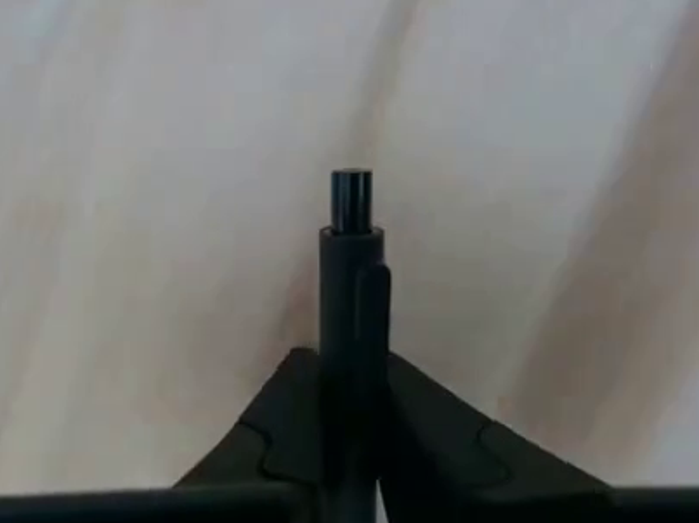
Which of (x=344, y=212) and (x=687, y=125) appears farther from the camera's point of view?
(x=687, y=125)

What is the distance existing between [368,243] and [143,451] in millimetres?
70

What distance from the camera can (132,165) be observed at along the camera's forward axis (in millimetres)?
109

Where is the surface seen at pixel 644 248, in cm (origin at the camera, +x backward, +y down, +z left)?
(-11.7, -0.2, -5.8)

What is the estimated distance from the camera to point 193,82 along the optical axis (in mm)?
109

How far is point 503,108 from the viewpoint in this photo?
0.113 meters

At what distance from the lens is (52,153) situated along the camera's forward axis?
4.26 inches

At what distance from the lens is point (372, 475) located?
0.091 metres

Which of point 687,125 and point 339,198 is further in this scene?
point 687,125

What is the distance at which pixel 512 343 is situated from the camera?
0.117m

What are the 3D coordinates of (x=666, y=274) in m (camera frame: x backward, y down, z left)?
(-0.117, 0.003, -0.063)

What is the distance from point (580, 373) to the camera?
0.119 metres

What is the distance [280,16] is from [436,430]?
82mm

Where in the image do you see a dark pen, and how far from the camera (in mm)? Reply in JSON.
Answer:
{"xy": [349, 250], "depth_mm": 85}

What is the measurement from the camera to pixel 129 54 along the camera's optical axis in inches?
4.23

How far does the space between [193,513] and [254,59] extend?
0.308 ft

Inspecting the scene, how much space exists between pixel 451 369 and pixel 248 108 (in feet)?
0.219

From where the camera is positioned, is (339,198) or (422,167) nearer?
(339,198)
